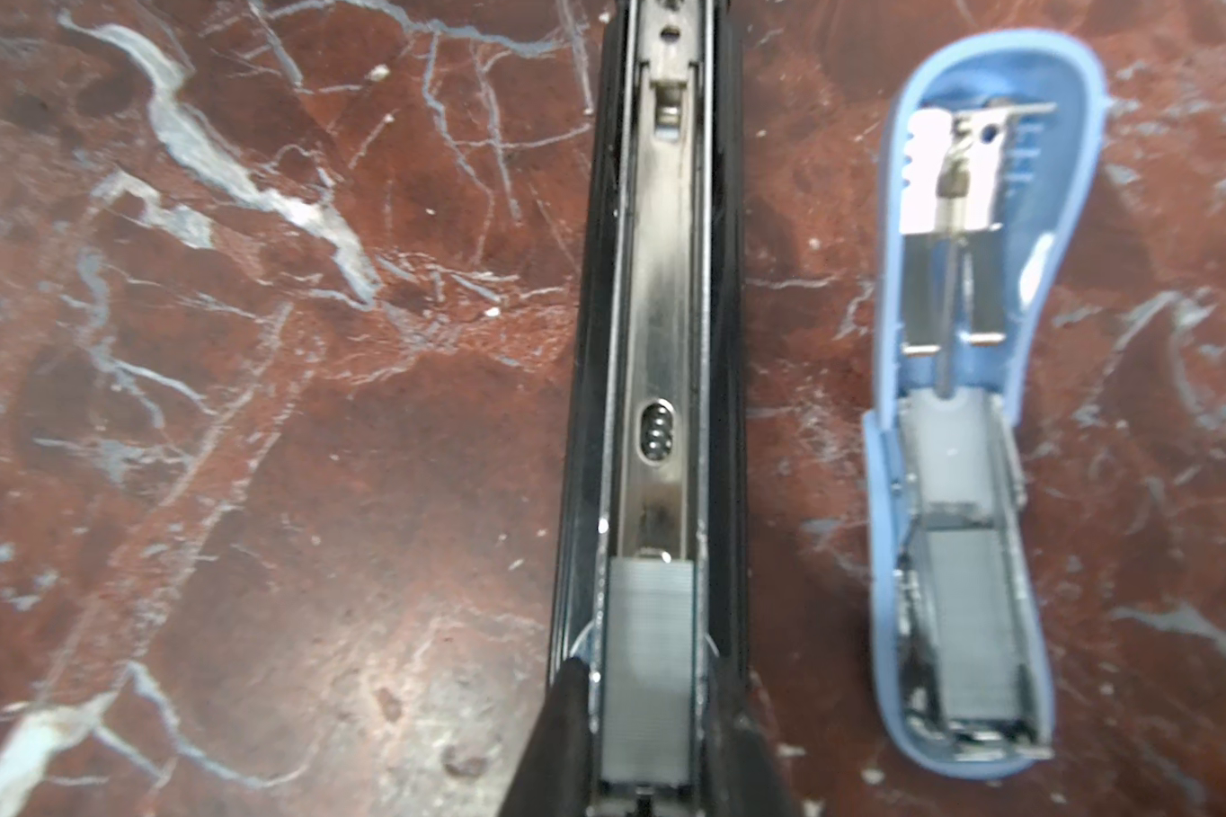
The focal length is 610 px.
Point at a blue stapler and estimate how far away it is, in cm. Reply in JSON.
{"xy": [992, 140], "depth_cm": 8.9}
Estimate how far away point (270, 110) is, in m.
0.15
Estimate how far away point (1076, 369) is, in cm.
12.1
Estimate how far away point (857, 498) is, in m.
0.12
